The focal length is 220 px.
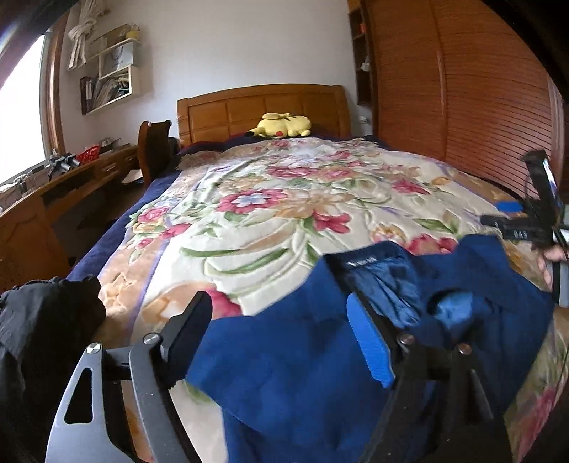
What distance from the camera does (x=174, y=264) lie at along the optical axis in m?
0.362

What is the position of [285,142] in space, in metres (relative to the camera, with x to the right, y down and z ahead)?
(0.038, -0.622, 1.323)

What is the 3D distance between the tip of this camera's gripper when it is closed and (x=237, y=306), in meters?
0.160

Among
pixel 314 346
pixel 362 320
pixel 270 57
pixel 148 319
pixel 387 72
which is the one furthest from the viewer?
pixel 270 57

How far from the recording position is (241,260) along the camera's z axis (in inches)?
14.13

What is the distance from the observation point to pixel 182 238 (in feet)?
1.434

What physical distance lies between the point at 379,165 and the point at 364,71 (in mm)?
1099

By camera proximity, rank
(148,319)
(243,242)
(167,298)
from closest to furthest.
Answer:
(148,319), (167,298), (243,242)

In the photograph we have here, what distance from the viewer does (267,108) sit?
1.459 metres

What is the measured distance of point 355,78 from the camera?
4.836 feet

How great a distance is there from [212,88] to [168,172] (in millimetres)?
888

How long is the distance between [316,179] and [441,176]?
47.5cm

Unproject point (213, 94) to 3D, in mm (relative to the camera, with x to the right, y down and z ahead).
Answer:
(-501, -1101, 1358)

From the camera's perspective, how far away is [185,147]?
4.374ft

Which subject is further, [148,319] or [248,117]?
[248,117]

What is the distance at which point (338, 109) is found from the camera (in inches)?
60.47

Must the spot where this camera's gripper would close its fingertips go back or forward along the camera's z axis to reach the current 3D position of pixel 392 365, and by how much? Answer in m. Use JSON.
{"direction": "back", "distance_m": 0.071}

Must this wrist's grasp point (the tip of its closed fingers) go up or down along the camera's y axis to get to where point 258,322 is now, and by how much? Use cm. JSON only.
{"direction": "down", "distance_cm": 5.0}

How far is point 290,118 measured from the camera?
1382 mm

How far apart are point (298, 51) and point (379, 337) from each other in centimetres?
200.2

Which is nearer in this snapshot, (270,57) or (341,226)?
(341,226)

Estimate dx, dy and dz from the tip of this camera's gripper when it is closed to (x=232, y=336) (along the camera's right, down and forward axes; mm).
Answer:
(-45, 59, 65)

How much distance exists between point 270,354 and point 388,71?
1.668 metres

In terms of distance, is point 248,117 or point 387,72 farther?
point 248,117

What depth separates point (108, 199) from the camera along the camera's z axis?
1081mm

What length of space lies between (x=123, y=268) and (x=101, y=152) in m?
1.620

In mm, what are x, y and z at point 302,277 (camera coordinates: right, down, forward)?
(34, 55, 312)
